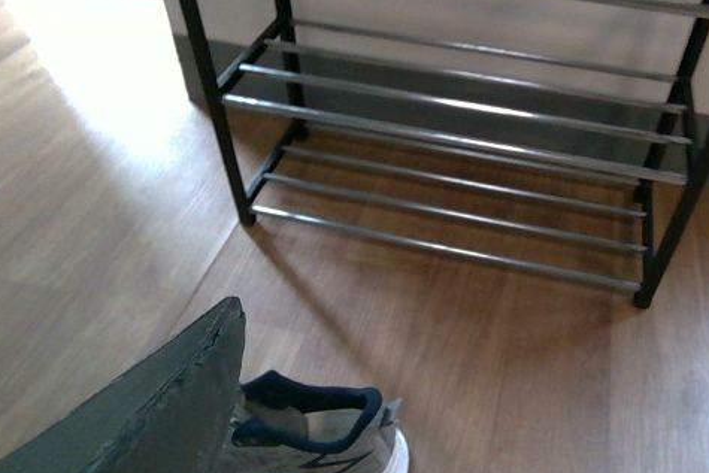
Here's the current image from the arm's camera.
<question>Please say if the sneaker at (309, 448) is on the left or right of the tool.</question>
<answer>left</answer>
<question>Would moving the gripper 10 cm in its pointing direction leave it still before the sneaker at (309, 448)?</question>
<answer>yes</answer>
